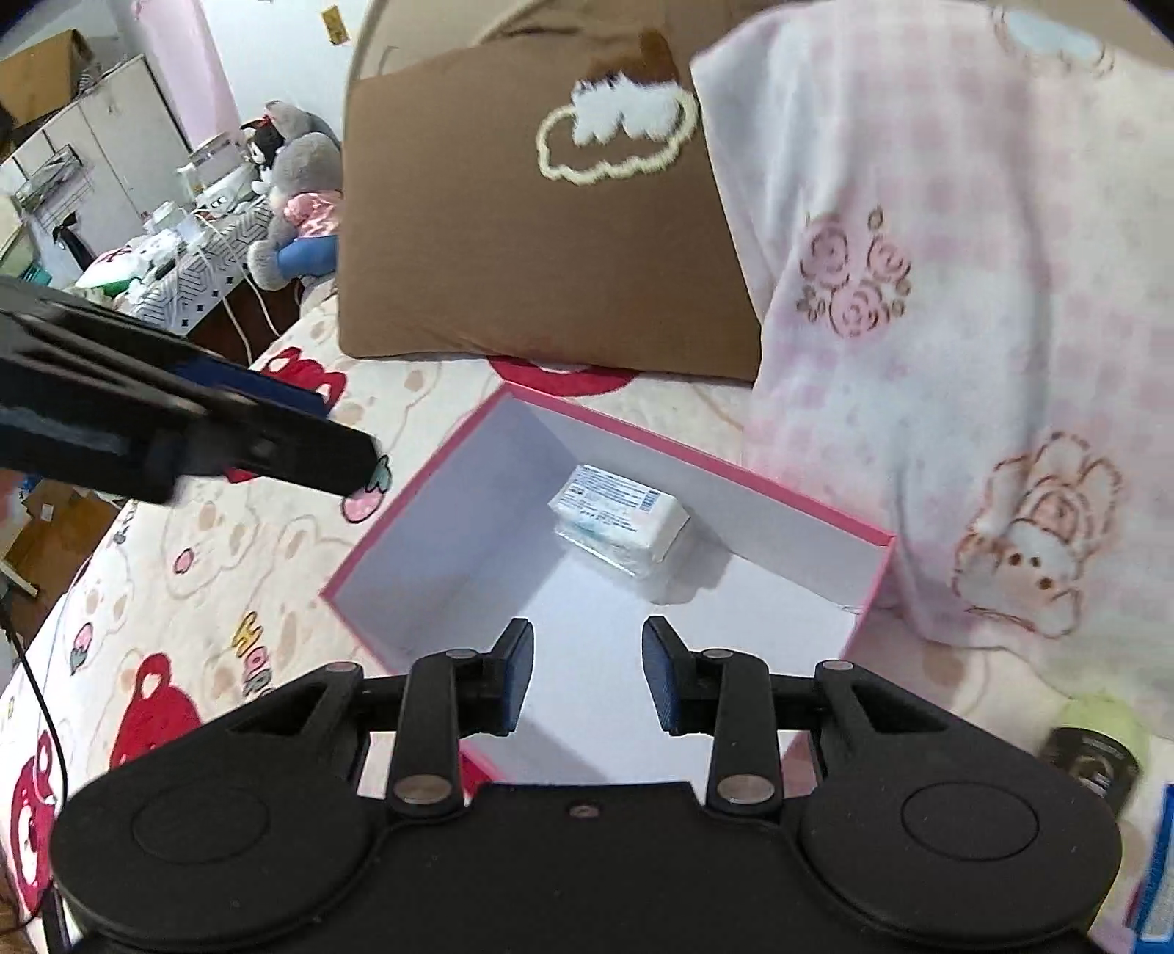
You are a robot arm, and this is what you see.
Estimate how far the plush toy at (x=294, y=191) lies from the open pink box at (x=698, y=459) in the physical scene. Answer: About 101.1 centimeters.
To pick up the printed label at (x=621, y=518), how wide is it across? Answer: About 3.7 centimeters.
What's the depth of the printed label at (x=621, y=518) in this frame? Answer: About 32.4 centimeters.
